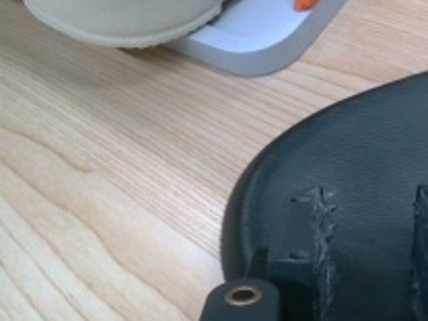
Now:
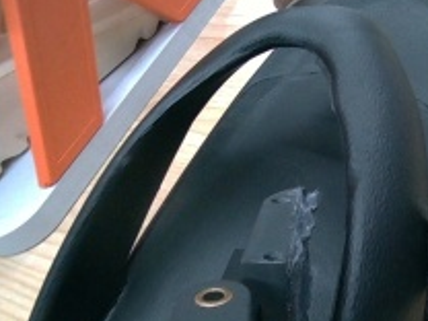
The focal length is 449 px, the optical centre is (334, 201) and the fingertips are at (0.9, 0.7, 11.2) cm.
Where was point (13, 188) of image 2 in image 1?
[260, 8]
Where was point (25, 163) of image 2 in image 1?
out of view
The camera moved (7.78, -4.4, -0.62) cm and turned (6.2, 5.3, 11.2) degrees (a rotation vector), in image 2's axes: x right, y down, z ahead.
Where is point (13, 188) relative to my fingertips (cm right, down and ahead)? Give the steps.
In image 1: (260, 8)
Lens distortion: small
With the camera's turn undone = (260, 8) rotated by (-6.2, -5.3, -11.2) degrees = (189, 81)
Parallax in x = 189 - 13 = 176 px
Pixels from centre = 189 - 334 = -145 px
Depth = (focal length × move right - pixels from centre × move ahead) / parallax = (449 × 7.78 - (-145) × (-0.62)) / 176 = (3493.22 - 89.9) / 176 = 3403.32 / 176 = 19.3 cm
Right of the camera ≈ -14.0 cm
Down from the camera ≈ -0.6 cm
Offset = (right, down, depth) - fingertips = (-14.0, -0.6, 19.3) - (0.9, 0.7, 11.2) = (-14.9, -1.3, 8.1) cm
Would the fingertips close on that exact spot? no
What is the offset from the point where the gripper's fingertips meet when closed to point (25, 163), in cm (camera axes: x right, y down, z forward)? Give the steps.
In image 1: out of view, so can't triangulate
Depth ≈ 19.7 cm
Right of the camera = (x - centre x) × depth / focal length = (25 - 334) × 19.7 / 449 = -13.6 cm
Down from the camera = (y - centre y) × depth / focal length = (163 - 201) × 19.7 / 449 = -1.7 cm
Offset = (right, down, depth) - fingertips = (-13.6, -1.7, 19.7) - (0.9, 0.7, 11.2) = (-14.5, -2.4, 8.5) cm
Would the fingertips close on that exact spot? no
